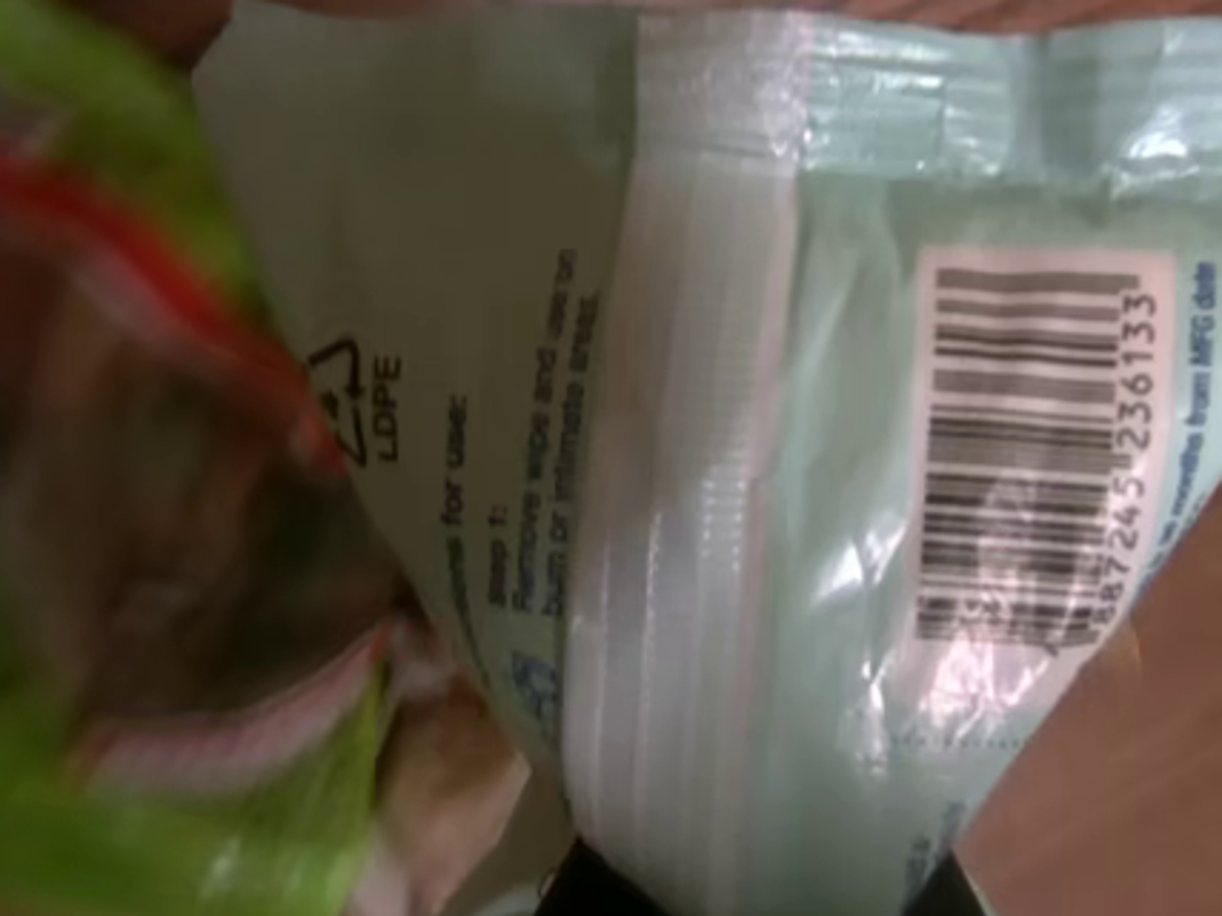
**Question:** Quick one: tapping the green packet at column 802, row 307 to move it nearer the barcode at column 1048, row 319. left or right side, as seen in the image?
**Answer:** left

**Question:** Pushing the barcode from its right side in the image, would it travel toward the middle or the edge of the photo?
**Answer:** the middle

